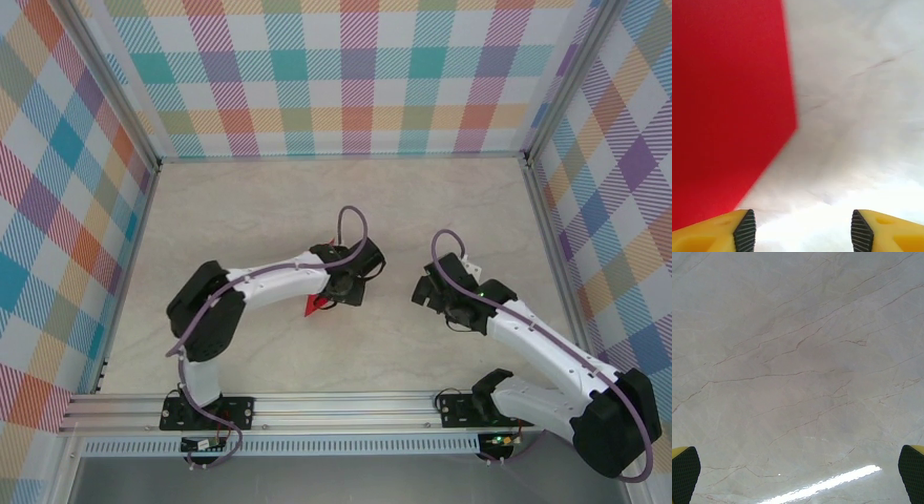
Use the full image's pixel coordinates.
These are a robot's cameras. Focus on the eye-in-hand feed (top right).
From the gripper's perspective, how far above or below its aim is the red paper at <704, 97>? -> 3.4 cm up.
Would a 8 cm advance of the TCP along its approach vector fall short of the red paper at <704, 97>? Answer yes or no. -> No.
How far left or right of the fingertips is the red paper at <704, 97>? -> 5.4 cm to the left.
